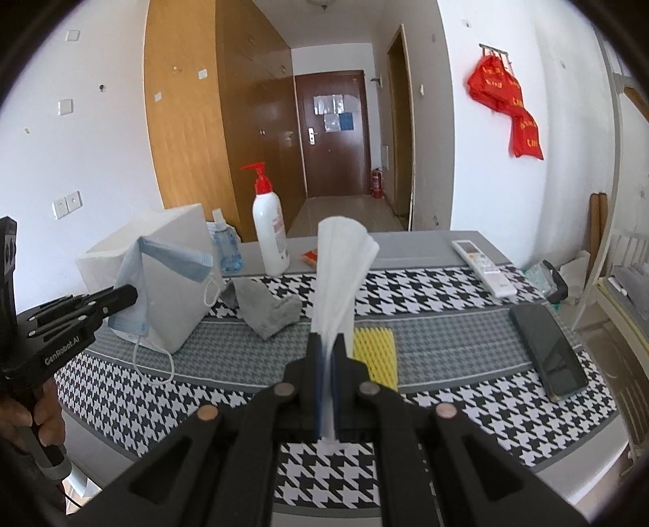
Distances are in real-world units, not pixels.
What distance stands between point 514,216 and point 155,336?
1.738m

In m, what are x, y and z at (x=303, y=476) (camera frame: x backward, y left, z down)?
(-0.160, 0.018, 0.171)

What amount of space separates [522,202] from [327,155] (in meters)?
2.978

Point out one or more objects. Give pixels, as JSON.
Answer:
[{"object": "white mask", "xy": [340, 264]}]

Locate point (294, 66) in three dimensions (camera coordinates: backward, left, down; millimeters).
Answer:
(-2730, 459, -3146)

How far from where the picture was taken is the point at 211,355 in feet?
0.951

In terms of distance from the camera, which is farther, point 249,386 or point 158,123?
point 158,123

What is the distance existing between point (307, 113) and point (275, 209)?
141.95 inches

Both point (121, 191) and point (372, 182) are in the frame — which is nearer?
point (121, 191)

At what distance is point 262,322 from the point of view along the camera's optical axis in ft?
1.044

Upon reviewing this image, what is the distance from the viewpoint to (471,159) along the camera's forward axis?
1.063 meters

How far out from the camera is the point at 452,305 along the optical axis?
0.330 m

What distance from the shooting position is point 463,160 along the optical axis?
107.6 centimetres

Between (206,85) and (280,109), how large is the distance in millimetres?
1530

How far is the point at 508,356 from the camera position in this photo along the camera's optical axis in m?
0.233

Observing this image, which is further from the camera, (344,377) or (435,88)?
(435,88)

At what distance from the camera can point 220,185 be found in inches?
53.51

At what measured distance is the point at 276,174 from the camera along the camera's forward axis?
2.252 m
